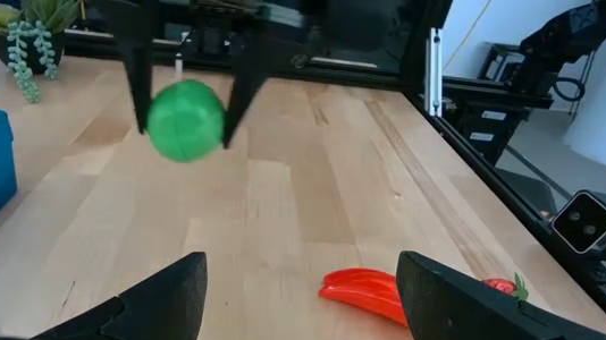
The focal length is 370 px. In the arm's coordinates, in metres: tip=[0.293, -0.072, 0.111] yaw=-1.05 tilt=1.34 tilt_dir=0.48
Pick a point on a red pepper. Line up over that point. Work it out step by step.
Red pepper: pixel (361, 287)
Where the gripper would land: below the image
Gap right in the image ~ 0.071 m
Gap up in the image ~ 0.094 m
Image right, in the arm's axes = (cos(yaw), sin(yaw)) = (cos(-1.05), sin(-1.05)) = (0.498, -0.867)
Image up, in the arm's axes = (-sin(yaw), cos(yaw)) = (0.867, 0.498)
Move = gap right * image right + gap up * image up = 0.071 * (0.498, -0.867) + 0.094 * (0.867, 0.498) = (0.117, -0.015) m
New position = tip + move = (0.293, -0.072) + (0.117, -0.015) = (0.410, -0.087) m
Length of the move = sqrt(0.117**2 + (-0.015)**2) = 0.118 m
Lined up before the move (within 0.02 m)? 0.118 >= 0.02, so no
